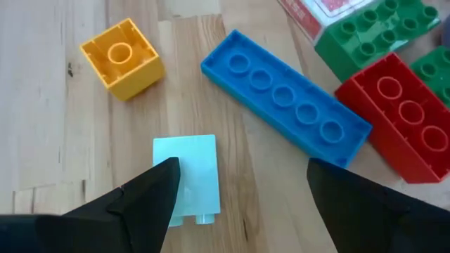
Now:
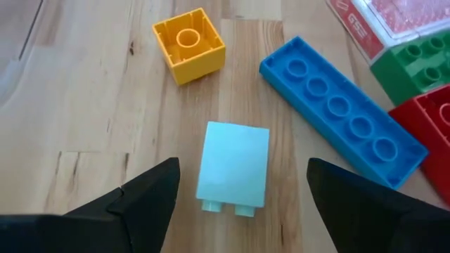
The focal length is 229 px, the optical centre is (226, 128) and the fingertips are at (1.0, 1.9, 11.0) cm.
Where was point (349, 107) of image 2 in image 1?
[293, 95]
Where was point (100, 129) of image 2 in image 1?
[51, 161]
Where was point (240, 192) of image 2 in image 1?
[197, 202]
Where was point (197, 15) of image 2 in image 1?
[126, 26]
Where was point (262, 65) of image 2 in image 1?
[202, 66]
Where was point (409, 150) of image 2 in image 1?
[355, 128]
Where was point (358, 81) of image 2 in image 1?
[305, 64]
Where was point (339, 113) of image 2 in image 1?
[285, 103]
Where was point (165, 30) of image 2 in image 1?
[95, 48]
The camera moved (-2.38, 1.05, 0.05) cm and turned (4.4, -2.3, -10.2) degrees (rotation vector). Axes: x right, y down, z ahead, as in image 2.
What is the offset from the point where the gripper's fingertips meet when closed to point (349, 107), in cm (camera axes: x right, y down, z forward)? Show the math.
Match in image 1: (293, 95)
Lens distortion: small
With the camera's turn undone = (293, 95) rotated by (-4.4, 2.3, 10.2) degrees = (306, 126)
Shift in x = 306 − 349 = -43 px
Pixels from centre = 306 − 226 = 80 px
Depth = (focal length × move right − pixels from centre × move ahead) ÷ shift = (229 × (-2.38) − 80 × 0.05) ÷ (-43) = (-545.02 − 4) ÷ (-43) = -549.02 ÷ (-43) = 12.8 cm
Right of the camera = (x − centre x) × depth ÷ focal length = (349 − 226) × 12.8 ÷ 229 = 6.9 cm
Down from the camera = (y − centre y) × depth ÷ focal length = (107 − 128) × 12.8 ÷ 229 = -1.2 cm
Offset = (right, down, depth) − fingertips = (6.9, -1.2, 12.8) − (1.0, 1.9, 11.0) = (5.9, -3.1, 1.8) cm
Would closing now pinch that exact spot? no
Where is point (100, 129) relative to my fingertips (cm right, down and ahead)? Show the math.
Match in image 1: (51, 161)
Lens distortion: small
With the camera's turn undone = (51, 161) rotated by (-4.4, 2.3, 10.2) degrees = (59, 148)
Shift in x = 59 − 100 = -41 px
Pixels from centre = 59 − 226 = -167 px
Depth = (focal length × move right − pixels from centre × move ahead) ÷ shift = (229 × (-2.38) − (-167) × 0.05) ÷ (-41) = (-545.02 − (-8.35)) ÷ (-41) = -536.67 ÷ (-41) = 13.1 cm
Right of the camera = (x − centre x) × depth ÷ focal length = (100 − 226) × 13.1 ÷ 229 = -7.2 cm
Down from the camera = (y − centre y) × depth ÷ focal length = (129 − 128) × 13.1 ÷ 229 = 0.1 cm
Offset = (right, down, depth) − fingertips = (-7.2, 0.1, 13.1) − (1.0, 1.9, 11.0) = (-8.2, -1.8, 2.1) cm
Would closing now pinch that exact spot? no
